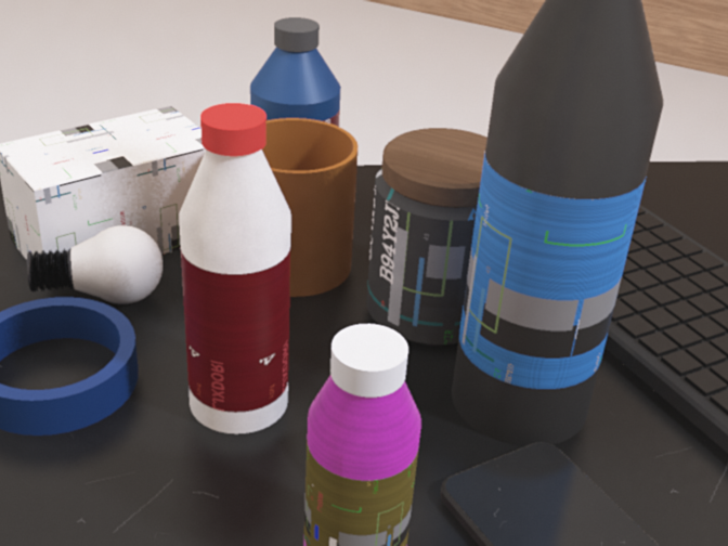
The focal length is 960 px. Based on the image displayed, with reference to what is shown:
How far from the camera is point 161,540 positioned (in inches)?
17.48

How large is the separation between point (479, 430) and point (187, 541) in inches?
6.59

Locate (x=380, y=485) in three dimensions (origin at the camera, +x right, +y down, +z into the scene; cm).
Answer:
(0.7, 8.6, 38.7)

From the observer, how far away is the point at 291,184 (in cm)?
57.1

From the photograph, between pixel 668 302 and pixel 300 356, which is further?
pixel 668 302

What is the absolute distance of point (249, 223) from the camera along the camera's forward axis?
44.2 centimetres

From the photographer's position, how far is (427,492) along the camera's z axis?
1.574ft

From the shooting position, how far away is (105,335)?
55.6 cm

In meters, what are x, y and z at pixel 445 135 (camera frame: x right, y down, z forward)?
(0.048, -0.081, 0.569)

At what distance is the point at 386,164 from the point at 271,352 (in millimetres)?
129

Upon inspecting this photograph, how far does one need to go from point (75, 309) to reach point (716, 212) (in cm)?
48.2

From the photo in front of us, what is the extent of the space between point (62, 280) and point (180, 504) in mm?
182

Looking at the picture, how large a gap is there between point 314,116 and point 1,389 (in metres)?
0.270

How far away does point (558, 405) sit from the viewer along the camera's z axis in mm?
499

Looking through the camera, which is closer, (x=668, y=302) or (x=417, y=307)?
(x=417, y=307)

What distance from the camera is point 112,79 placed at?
2.567m

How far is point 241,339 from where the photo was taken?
47.3 cm

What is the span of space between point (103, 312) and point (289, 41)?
8.43 inches

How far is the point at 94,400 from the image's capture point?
499 millimetres

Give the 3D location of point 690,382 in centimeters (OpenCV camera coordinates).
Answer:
(18.2, 6.1, 54.1)
